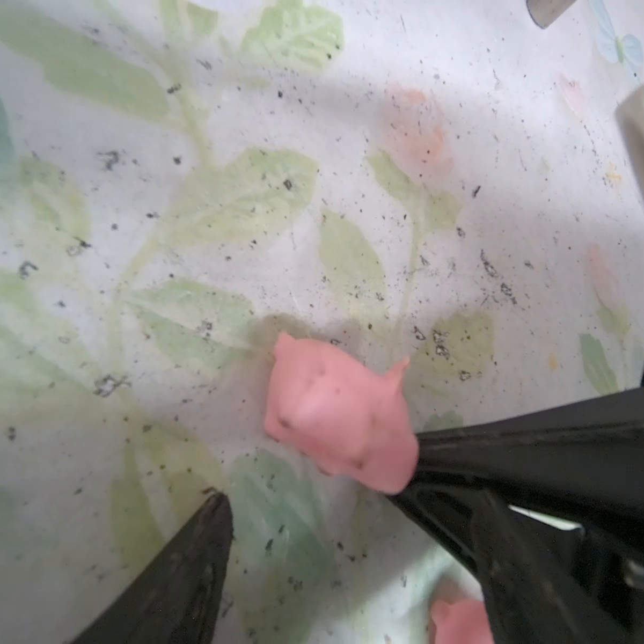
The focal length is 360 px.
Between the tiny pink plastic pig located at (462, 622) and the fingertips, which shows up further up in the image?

the fingertips

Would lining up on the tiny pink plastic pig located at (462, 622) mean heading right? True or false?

true

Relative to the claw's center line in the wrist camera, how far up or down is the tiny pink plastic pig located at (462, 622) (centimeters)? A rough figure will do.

down 5 cm

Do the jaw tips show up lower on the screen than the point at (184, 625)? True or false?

false

